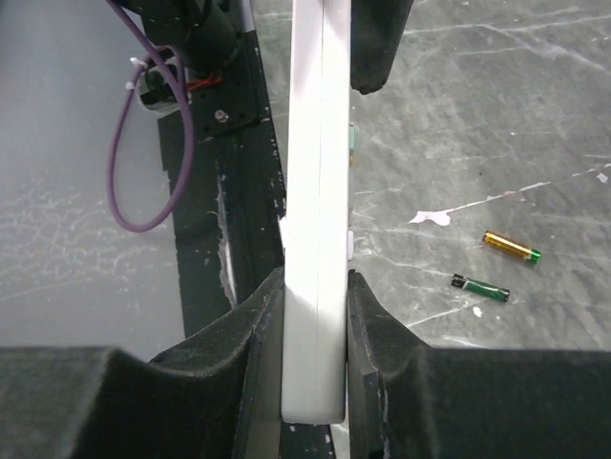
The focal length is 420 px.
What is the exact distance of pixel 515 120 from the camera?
0.337m

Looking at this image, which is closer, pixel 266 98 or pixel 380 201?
pixel 380 201

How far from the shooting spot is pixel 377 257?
34.7cm

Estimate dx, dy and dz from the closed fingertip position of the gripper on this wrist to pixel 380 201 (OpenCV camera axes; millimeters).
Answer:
(61, -43, 209)

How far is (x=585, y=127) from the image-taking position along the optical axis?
0.316m

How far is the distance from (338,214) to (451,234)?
23.4 centimetres

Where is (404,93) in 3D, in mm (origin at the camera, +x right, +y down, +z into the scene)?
(92, -126, 378)

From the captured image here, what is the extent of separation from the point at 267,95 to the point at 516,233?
27.3cm

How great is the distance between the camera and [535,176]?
0.320m

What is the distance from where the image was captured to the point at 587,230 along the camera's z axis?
0.298 meters

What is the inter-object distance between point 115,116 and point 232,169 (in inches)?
6.85

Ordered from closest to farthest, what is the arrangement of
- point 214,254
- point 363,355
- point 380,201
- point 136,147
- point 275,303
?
point 363,355
point 275,303
point 380,201
point 214,254
point 136,147

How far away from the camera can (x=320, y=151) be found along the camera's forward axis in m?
0.127

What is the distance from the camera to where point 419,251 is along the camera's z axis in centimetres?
33.7

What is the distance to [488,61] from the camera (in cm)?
35.8

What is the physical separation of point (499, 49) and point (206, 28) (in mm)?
270

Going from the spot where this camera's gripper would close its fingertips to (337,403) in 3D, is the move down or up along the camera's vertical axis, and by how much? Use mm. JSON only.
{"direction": "down", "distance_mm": 32}

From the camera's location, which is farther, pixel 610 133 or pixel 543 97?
pixel 543 97

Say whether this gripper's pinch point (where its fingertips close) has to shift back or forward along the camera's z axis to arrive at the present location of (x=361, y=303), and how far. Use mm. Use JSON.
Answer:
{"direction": "back", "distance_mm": 42}

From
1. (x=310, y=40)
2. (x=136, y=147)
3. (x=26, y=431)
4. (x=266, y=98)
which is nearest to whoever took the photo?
(x=26, y=431)

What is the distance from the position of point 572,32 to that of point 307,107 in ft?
1.109

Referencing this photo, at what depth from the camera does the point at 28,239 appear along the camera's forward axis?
482mm

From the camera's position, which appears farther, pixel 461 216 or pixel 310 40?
pixel 461 216

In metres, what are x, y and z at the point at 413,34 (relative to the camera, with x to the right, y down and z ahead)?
(0.104, -0.187, 0.389)

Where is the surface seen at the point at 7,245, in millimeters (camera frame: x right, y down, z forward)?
(-338, 18, 491)

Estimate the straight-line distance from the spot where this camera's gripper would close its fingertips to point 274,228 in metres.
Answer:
0.239

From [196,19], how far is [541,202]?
12.84 inches
